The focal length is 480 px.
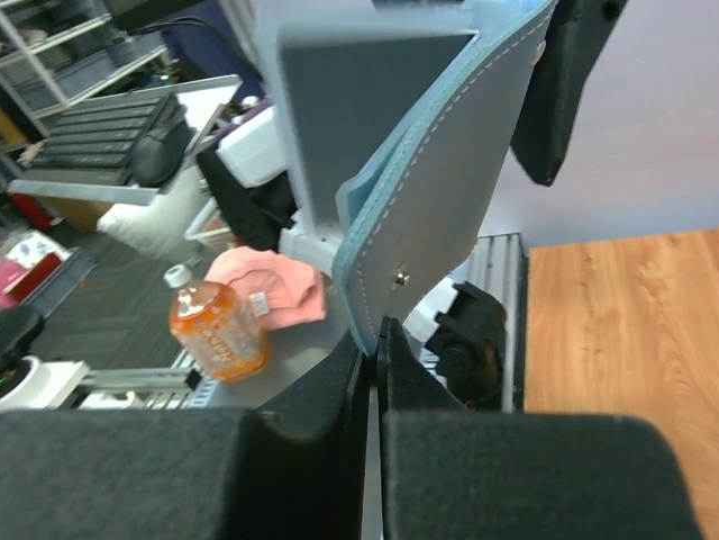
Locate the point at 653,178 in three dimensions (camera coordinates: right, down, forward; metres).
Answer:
(0.424, -0.132, 0.660)

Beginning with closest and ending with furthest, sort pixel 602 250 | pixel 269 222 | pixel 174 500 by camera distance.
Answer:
pixel 174 500
pixel 269 222
pixel 602 250

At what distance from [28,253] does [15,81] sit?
54.74 inches

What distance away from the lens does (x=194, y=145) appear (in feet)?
1.856

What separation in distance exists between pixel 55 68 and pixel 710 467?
449.8 cm

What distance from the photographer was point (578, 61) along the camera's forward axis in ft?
0.547

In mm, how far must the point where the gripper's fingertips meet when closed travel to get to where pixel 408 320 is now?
371

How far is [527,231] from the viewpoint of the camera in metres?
0.786

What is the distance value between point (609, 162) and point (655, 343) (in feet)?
0.890

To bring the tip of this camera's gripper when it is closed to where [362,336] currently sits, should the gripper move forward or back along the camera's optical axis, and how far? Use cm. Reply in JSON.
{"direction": "back", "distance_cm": 3.1}

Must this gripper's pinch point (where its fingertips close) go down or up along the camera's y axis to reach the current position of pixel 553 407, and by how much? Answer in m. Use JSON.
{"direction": "down", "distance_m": 0.140}

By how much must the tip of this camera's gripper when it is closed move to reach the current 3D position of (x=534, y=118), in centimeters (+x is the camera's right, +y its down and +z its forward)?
(6.1, -7.7, 3.1)

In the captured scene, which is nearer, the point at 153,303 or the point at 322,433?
the point at 322,433

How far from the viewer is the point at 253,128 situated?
44.5cm

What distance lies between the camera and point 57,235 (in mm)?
4091

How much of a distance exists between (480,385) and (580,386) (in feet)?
0.394

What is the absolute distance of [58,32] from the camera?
148.71 inches

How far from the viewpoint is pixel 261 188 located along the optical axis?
19.94 inches

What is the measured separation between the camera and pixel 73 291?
3.337m

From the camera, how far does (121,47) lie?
3.999 meters

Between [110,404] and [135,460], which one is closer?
[135,460]

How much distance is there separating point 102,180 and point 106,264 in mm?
3222

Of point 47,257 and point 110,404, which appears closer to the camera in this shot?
point 110,404

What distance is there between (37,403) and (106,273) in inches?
110.37

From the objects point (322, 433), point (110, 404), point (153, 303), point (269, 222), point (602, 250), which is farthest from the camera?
point (153, 303)

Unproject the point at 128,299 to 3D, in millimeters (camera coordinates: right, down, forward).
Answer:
(-1362, 176, 2979)

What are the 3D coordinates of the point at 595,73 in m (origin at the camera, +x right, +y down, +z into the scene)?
(0.307, -0.254, 0.598)
